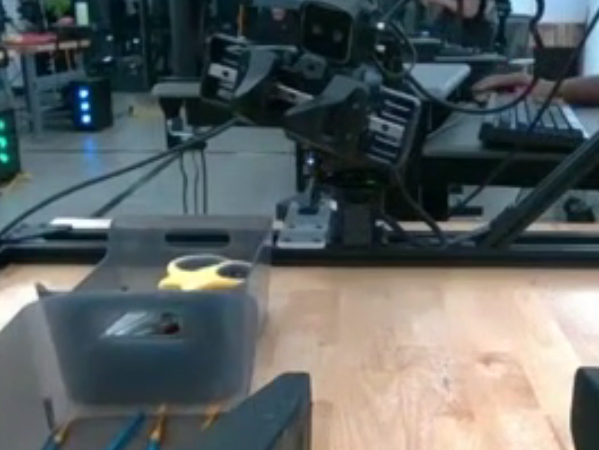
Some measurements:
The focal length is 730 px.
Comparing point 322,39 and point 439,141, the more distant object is point 439,141.
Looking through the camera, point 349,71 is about 592 mm away.
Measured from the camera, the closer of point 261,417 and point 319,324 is point 261,417.
